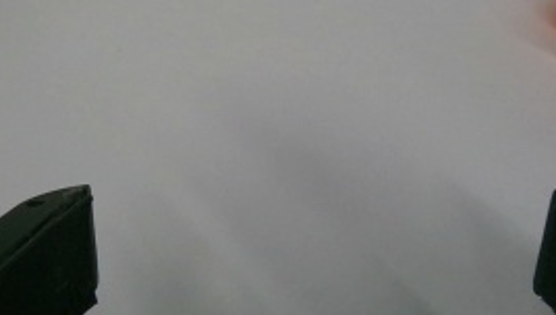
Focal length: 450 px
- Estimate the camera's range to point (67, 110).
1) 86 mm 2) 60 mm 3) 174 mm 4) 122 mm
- 3
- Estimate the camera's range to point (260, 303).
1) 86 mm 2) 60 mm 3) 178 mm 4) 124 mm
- 4
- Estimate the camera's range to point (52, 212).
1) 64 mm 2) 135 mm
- 1
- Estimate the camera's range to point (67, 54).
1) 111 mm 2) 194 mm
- 2
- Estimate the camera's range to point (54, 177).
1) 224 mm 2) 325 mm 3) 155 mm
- 3
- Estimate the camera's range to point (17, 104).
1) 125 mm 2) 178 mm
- 2
